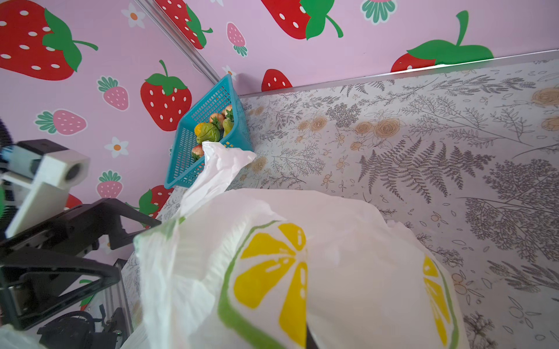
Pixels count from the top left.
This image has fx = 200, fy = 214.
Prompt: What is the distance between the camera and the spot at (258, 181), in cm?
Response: around 47.1 centimetres

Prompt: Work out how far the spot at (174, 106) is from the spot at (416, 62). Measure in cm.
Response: around 75.3 centimetres

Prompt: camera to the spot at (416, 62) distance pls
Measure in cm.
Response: around 38.2 centimetres

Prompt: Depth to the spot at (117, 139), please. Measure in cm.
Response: around 64.4 centimetres

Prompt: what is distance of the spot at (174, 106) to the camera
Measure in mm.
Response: around 744 millimetres

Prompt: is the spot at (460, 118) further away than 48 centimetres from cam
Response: no

